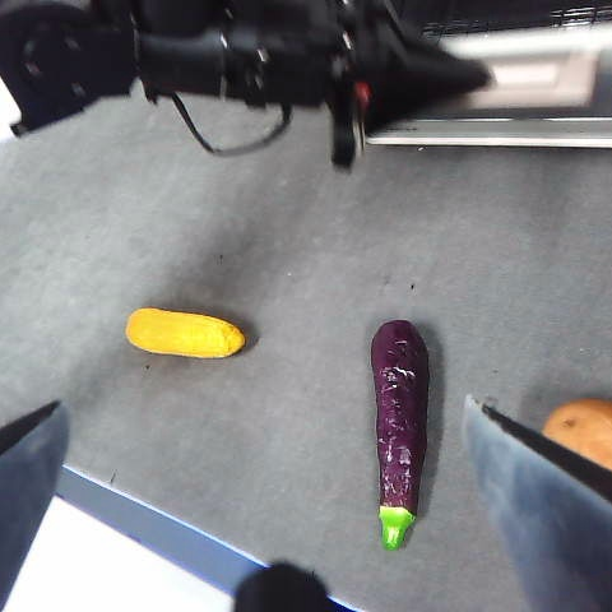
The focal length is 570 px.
Seen from the camera, does reaching the brownish-orange potato at (602,430) from its right put the hand between the eggplant at (398,347) and the brownish-orange potato at (602,430)?
no
If this photo were printed and then turned round through a full circle, which side would the eggplant at (398,347) be on, right or left?
right
